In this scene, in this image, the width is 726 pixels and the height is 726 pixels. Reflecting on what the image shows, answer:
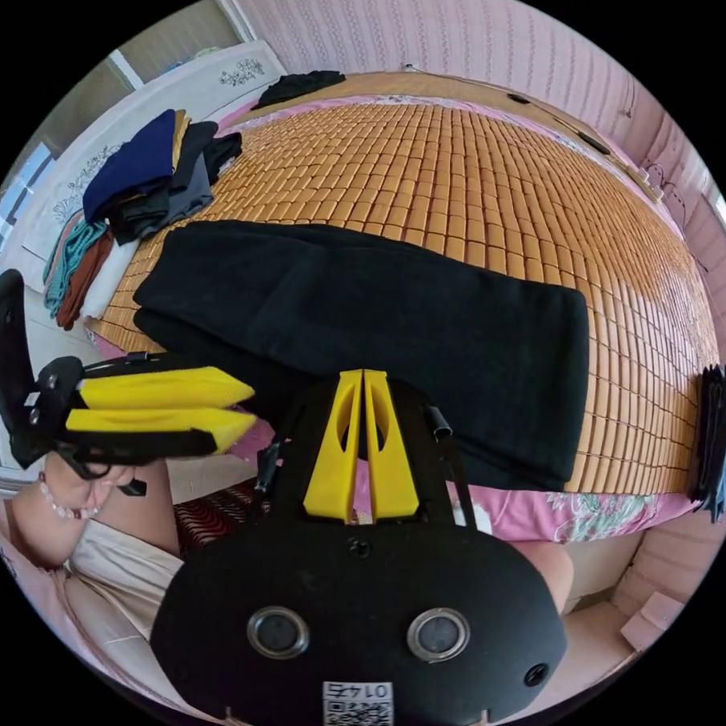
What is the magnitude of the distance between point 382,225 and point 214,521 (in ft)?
1.86

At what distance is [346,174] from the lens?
0.29 meters

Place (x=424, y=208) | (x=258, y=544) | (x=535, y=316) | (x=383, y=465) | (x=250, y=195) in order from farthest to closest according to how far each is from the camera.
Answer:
1. (x=250, y=195)
2. (x=424, y=208)
3. (x=535, y=316)
4. (x=383, y=465)
5. (x=258, y=544)

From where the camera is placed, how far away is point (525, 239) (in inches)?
8.60

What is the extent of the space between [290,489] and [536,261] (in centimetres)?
32.0

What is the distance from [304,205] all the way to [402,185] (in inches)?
5.80

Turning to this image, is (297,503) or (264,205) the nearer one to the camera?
(297,503)

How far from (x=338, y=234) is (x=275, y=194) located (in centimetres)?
19.7

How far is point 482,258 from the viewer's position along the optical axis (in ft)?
0.72

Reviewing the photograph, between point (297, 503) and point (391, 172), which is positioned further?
point (391, 172)

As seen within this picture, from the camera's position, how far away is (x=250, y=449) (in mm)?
223

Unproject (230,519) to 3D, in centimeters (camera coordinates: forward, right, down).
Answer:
(33.9, -26.7, 31.1)

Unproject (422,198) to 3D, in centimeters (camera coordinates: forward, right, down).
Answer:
(26.1, 8.3, -23.0)

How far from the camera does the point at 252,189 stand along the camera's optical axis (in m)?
0.32

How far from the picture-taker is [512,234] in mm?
223

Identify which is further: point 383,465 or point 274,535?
point 383,465

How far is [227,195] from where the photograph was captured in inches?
13.18

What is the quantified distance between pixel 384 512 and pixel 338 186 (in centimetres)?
39.3

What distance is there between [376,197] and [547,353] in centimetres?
28.7

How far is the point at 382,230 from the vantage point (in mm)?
248

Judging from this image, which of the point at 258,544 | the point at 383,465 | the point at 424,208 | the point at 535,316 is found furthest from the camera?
the point at 424,208

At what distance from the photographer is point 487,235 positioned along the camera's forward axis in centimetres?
22.8

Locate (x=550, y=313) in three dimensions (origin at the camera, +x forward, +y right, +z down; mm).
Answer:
(171, 181, -50)
